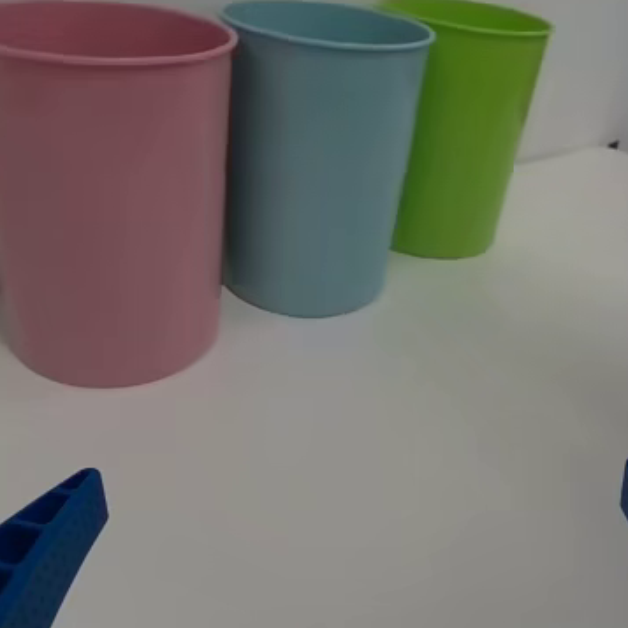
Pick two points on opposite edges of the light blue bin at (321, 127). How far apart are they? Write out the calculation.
True size ≈ 26.2 cm
Edge pixels: (328, 4), (328, 314)
Apparent size = 314 - 4 = 310 px
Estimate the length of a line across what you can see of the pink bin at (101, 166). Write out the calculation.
True size ≈ 26.3 cm
Edge pixels: (79, 384), (95, 2)
Apparent size = √((95 - 79)² + (384 - 2)²) = 382 px
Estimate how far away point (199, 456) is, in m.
0.43
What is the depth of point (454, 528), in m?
0.40
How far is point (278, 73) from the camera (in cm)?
47.0
